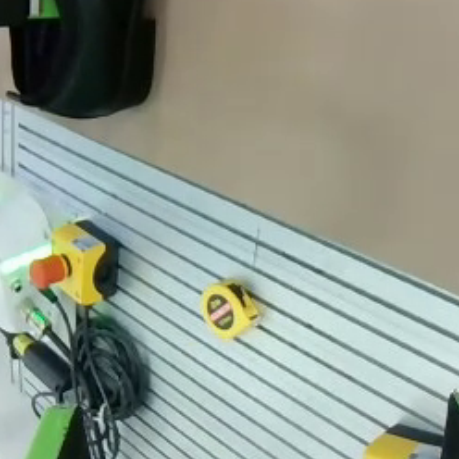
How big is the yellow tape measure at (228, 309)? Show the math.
True size ≈ 5.5 cm
Opposite edges: (213, 286), (243, 331)
Size in the image = sqrt((243 - 213)^2 + (331 - 286)^2) = 54 px
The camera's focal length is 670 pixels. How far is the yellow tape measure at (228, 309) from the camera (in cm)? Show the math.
Depth = focal length * true size / size in the image = 670 * 5.5 / 54 = 68.2 cm
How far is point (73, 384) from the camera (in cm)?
91.5
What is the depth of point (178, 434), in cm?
84.2
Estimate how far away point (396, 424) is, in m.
0.60
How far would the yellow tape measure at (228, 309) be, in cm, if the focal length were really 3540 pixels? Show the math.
Depth = focal length * true size / size in the image = 3540 * 5.5 / 54 = 360.6 cm
